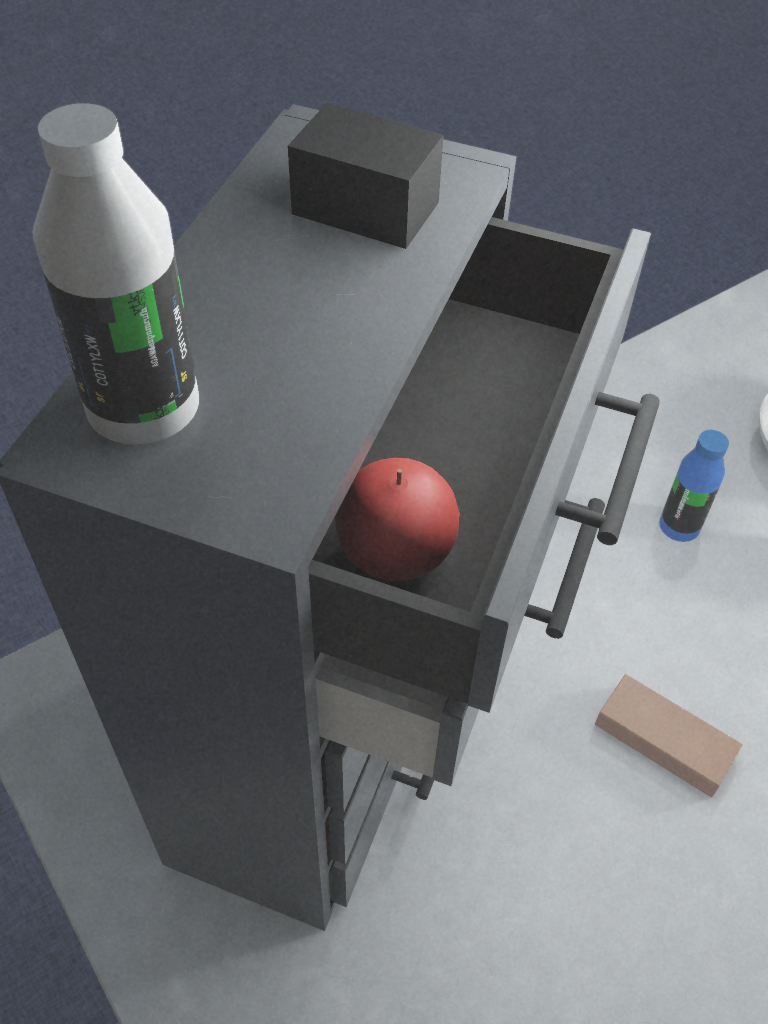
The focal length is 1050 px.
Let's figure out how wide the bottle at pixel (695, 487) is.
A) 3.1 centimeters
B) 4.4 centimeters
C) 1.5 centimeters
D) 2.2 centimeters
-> B) 4.4 centimeters
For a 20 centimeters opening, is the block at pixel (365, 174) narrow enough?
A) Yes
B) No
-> A) Yes
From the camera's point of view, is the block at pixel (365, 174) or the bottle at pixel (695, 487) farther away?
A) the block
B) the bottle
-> B) the bottle
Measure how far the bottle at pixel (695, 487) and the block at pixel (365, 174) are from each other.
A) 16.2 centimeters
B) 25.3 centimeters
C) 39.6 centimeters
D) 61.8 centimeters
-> D) 61.8 centimeters
